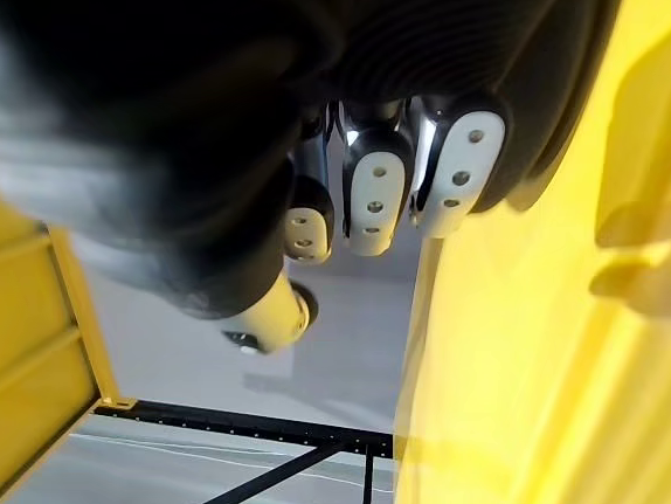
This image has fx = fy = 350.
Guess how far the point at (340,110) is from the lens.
Approximately 9.0 cm.

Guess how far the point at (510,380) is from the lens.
Approximately 12.3 cm.

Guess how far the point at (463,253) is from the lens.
Approximately 18.0 cm.

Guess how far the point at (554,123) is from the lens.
Approximately 8.3 cm.

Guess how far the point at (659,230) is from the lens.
Approximately 6.8 cm.

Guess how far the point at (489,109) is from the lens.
Approximately 7.0 cm.

